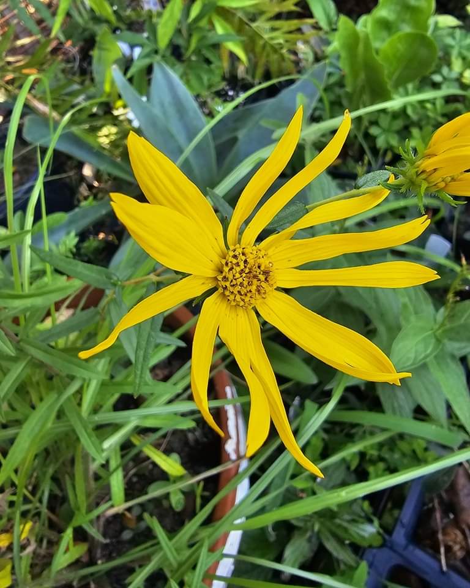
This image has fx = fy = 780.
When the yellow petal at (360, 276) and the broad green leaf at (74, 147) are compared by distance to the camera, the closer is the yellow petal.
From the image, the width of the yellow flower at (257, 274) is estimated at 0.075 m.
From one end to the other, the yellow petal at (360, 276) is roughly 0.034 m.
